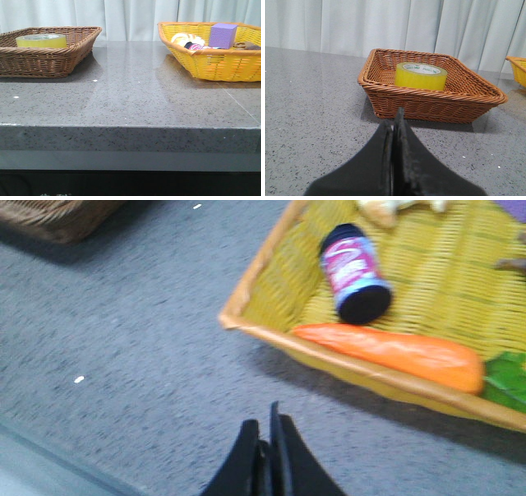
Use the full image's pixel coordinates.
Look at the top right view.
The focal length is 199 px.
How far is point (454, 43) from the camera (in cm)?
76.6
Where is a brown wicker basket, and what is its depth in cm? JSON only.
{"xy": [387, 87], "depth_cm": 28.8}
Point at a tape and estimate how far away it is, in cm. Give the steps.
Pixel: (421, 76)
Opposite edges: (395, 73), (446, 78)
Apparent size = √((446 − 395)² + (78 − 73)²) = 51 px
Actual size ≈ 10.5 cm
Depth = focal length × actual size / apparent size = 199 × 10.5 / 51 = 41.0 cm
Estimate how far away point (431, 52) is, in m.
0.779
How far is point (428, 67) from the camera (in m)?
0.469
